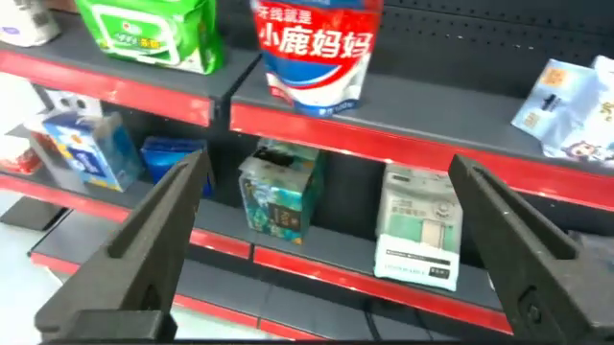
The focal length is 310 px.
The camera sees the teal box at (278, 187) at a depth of 61.3 cm.
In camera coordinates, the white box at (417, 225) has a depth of 69.5 cm.
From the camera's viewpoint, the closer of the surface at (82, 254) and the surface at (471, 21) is the surface at (471, 21).
